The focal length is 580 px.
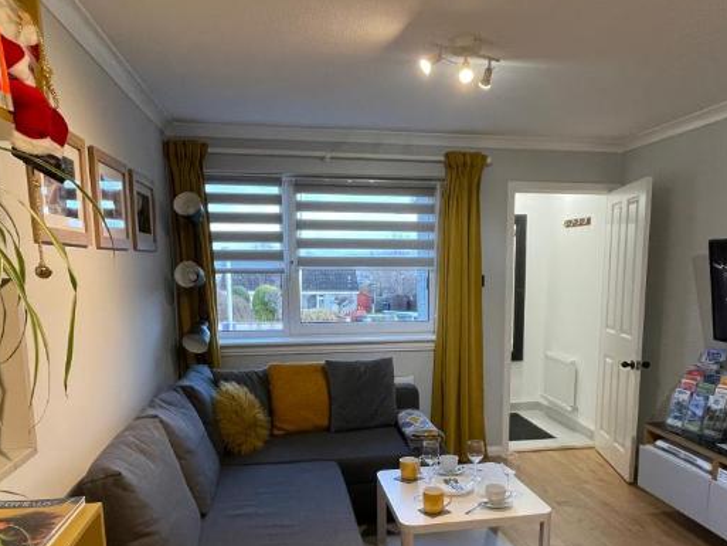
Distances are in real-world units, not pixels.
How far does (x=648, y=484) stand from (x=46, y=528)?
327 centimetres

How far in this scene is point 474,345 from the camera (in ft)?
14.1

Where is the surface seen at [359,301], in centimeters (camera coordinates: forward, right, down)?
(453, -2, 26)

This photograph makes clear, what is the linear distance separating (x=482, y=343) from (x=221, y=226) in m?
2.10

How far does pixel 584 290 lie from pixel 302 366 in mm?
2786

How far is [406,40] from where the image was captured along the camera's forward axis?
102 inches

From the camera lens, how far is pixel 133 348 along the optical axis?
300 cm

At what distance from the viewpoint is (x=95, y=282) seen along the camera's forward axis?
96.2 inches

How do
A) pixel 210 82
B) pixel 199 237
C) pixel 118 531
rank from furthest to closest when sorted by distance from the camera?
pixel 199 237, pixel 210 82, pixel 118 531

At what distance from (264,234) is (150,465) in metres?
2.57

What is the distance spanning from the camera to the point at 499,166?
4442 millimetres

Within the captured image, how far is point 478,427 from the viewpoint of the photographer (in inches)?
167

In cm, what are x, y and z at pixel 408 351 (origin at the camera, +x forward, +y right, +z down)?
(442, 37, 64)

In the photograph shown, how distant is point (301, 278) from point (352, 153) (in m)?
0.97

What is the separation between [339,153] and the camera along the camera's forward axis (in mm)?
4323

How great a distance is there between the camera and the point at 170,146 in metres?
4.06

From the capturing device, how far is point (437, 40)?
2582mm

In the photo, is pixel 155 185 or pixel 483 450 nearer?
pixel 483 450

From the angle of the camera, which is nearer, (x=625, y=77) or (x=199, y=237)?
(x=625, y=77)

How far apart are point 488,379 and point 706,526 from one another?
1903 mm

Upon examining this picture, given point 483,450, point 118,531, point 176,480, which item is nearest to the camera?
point 118,531

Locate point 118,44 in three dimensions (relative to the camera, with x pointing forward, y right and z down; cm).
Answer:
(277, -103, -93)

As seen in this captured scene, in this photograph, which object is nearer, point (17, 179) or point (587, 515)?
point (17, 179)
